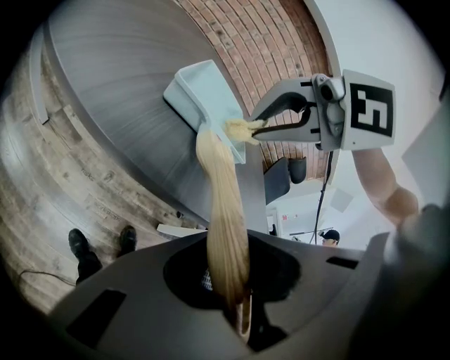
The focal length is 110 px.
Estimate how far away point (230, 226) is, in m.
0.076
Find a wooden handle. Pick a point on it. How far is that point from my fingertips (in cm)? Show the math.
Where the fingertips would meet: at (234, 227), depth ≈ 11.0 cm
Wooden handle: at (223, 211), depth ≈ 8.1 cm
Ahead = object depth − fingertip depth = 8.1 − 11.0 = -2.9 cm
Right of the fingertips ≈ -1.0 cm
Down from the fingertips ≈ -2.8 cm
Total distance = √(ahead² + right² + down²) = √((-2.9)² + (-1.0)² + (-2.8)²) = 4.2 cm
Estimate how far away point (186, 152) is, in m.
0.114
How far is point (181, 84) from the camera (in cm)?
7.7
